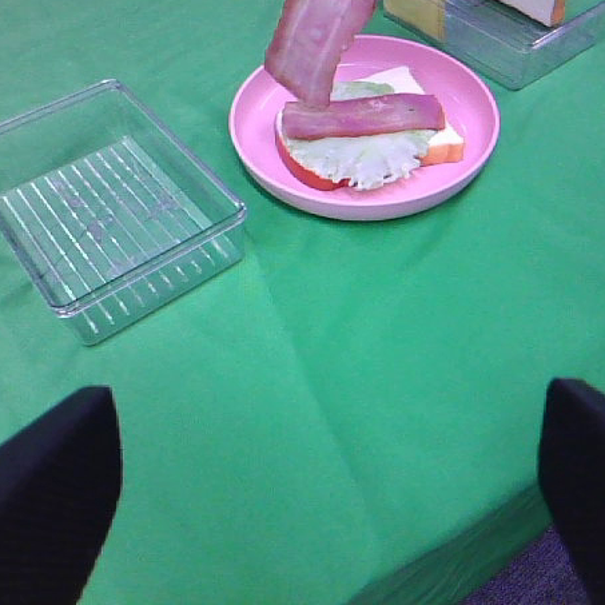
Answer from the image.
Input: Say how far the tool tip is from the plate at (265,151).
Output: ~42.2 cm.
